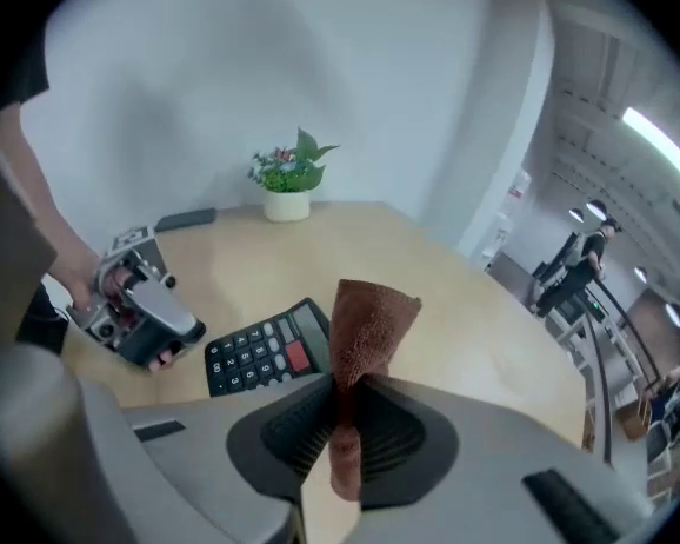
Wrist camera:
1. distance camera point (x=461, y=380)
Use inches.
~8 in
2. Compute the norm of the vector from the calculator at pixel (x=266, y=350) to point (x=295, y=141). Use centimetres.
~54 cm
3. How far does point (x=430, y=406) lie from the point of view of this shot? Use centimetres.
~6 cm
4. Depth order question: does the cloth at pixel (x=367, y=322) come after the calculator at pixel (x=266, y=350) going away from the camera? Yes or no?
no
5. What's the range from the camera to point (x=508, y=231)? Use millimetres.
~1281 mm
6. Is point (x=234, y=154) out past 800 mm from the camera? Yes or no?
no
